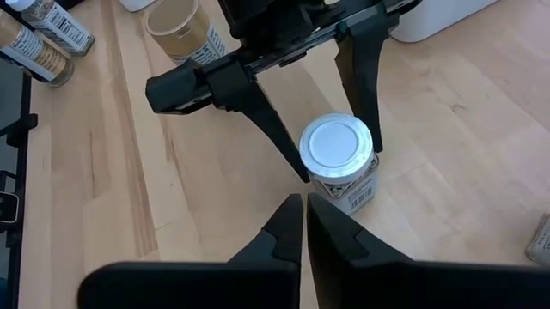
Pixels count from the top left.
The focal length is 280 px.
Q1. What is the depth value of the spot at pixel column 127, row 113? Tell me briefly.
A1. About 39.1 cm from the camera.

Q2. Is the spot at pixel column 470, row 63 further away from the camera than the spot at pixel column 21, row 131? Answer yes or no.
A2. No

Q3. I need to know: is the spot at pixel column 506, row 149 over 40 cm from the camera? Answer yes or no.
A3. No

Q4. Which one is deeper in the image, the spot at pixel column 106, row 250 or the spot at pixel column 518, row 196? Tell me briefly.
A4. The spot at pixel column 106, row 250 sits farther back.

